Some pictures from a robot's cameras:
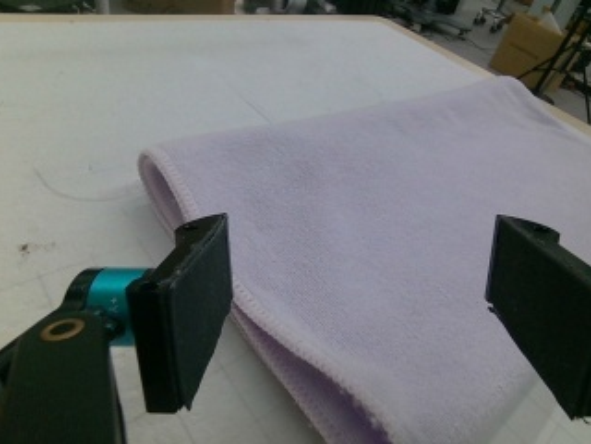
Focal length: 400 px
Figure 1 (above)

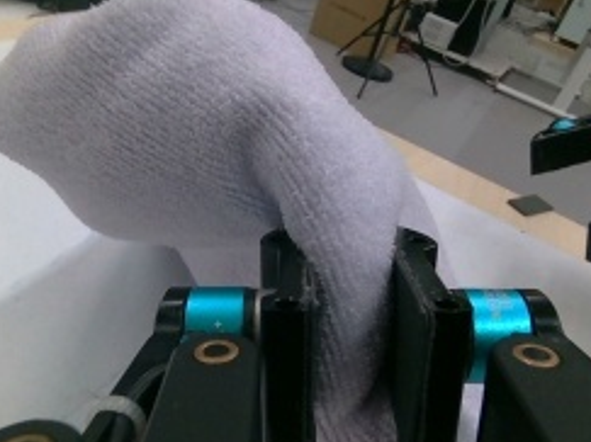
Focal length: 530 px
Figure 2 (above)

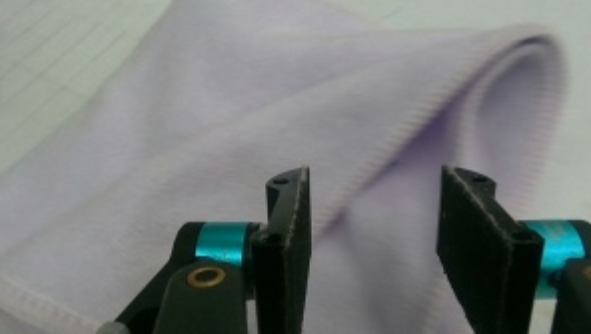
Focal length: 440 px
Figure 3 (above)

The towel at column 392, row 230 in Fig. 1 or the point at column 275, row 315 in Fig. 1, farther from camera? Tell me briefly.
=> The towel at column 392, row 230 in Fig. 1.
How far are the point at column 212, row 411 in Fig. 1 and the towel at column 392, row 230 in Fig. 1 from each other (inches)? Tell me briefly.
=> Approximately 4.9 in.
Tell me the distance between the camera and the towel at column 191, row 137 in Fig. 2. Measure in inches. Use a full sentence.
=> The camera is 3.9 in from the towel at column 191, row 137 in Fig. 2.
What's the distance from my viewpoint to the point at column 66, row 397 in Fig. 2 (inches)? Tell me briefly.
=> Roughly 6.9 in.
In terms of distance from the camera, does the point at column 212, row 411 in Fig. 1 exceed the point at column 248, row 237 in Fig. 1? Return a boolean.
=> false
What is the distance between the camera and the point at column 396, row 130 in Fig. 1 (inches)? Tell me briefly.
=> The depth is 10.7 in.
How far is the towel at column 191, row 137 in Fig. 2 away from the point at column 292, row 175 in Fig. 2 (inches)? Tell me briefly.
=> ~0.8 in
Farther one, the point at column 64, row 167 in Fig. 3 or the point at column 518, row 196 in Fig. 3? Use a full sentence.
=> The point at column 64, row 167 in Fig. 3 sits farther back.
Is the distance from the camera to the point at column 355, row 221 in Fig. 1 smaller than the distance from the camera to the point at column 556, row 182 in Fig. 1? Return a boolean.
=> true
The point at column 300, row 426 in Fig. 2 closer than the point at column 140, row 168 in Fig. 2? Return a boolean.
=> true
